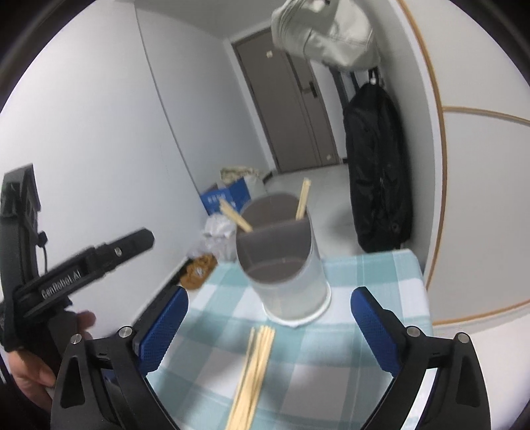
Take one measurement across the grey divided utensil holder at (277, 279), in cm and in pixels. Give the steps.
True span: about 19.9 cm
Edge pixels: (262, 197), (298, 325)
Apparent span = sqrt((298 - 262)^2 + (325 - 197)^2) = 133 px
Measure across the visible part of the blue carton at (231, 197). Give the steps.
True span: about 35.5 cm
Edge pixels: (205, 208), (248, 191)
Apparent span = sqrt((248 - 205)^2 + (208 - 191)^2) = 46 px
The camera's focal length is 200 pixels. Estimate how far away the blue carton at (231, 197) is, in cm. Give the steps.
Distance from the camera = focal length * true span / apparent span = 200 * 35.5 / 46 = 154.3 cm
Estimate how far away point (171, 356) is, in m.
0.283
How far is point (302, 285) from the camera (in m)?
0.247
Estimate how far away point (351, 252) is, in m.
0.993
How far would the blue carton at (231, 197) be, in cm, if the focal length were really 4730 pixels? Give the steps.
Distance from the camera = focal length * true span / apparent span = 4730 * 35.5 / 46 = 3650.3 cm
